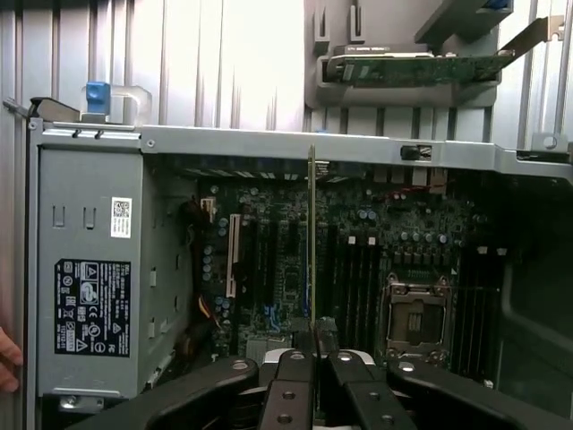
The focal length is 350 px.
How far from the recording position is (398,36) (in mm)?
372

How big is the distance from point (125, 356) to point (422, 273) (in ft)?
0.954

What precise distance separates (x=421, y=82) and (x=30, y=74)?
41.3 centimetres

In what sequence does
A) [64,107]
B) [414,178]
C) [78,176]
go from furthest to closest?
[414,178] > [64,107] > [78,176]

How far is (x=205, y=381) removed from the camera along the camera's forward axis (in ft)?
0.295

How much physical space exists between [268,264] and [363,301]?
10.9 cm

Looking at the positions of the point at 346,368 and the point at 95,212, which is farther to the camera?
the point at 95,212

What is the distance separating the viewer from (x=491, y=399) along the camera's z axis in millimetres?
83

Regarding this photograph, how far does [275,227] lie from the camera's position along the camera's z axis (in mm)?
370

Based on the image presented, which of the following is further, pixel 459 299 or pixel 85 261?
pixel 459 299

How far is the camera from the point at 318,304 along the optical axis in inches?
14.74

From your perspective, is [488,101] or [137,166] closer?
[137,166]

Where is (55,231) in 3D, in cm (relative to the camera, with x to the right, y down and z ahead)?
(-14.9, 0.8, 22.6)

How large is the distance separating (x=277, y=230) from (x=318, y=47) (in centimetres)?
19.3

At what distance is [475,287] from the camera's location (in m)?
0.374

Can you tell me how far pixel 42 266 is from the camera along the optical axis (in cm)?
22.7

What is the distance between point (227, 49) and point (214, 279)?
24.8 cm

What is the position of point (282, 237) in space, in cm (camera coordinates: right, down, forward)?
(-0.3, 1.9, 37.2)

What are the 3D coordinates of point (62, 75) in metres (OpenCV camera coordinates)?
(-0.242, -0.156, 0.378)

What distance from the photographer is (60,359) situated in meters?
0.231

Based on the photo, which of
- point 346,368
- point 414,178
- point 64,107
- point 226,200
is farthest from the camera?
point 226,200

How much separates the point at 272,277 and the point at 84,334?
18.7 centimetres

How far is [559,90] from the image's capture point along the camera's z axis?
38.6 cm
